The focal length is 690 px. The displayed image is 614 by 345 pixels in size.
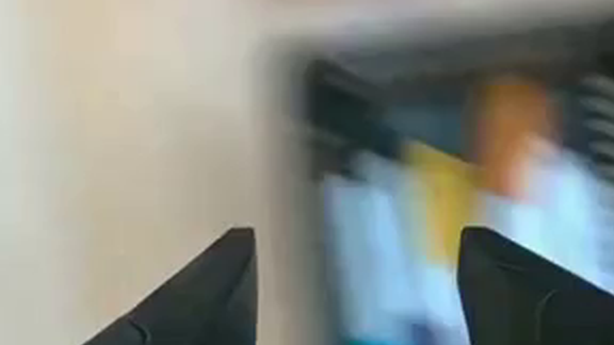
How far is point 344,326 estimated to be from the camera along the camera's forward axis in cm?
21.9

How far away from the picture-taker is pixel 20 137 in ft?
0.73

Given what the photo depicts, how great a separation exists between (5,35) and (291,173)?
10.3cm

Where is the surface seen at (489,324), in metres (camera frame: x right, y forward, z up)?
(0.025, 0.096, -0.020)

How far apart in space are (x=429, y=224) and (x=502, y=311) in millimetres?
126

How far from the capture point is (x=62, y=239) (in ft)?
0.74

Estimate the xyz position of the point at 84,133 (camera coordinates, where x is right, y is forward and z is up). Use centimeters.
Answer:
(-7.3, 22.4, 1.3)

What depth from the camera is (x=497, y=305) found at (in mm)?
92

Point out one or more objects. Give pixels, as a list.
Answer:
- black mesh basket (544,256)

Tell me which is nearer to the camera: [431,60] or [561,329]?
[561,329]

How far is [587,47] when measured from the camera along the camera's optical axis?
19.8 cm

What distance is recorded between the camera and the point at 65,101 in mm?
223

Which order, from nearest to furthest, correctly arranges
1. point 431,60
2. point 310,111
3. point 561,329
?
1. point 561,329
2. point 431,60
3. point 310,111

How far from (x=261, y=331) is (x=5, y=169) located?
0.10m

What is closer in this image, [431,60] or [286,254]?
[431,60]

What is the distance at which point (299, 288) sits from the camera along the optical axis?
229mm

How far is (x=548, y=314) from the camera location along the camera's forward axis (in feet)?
0.26

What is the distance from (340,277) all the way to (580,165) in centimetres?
8.2
